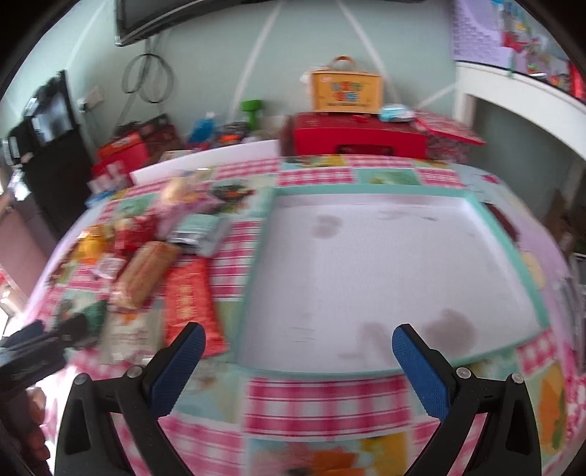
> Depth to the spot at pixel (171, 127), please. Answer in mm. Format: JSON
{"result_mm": 638}
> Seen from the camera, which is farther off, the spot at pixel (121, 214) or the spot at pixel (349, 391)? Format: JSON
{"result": "spot at pixel (121, 214)"}
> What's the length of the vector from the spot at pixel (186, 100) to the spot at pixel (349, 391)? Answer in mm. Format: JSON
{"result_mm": 898}
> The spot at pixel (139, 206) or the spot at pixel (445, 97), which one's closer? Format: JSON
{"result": "spot at pixel (139, 206)"}
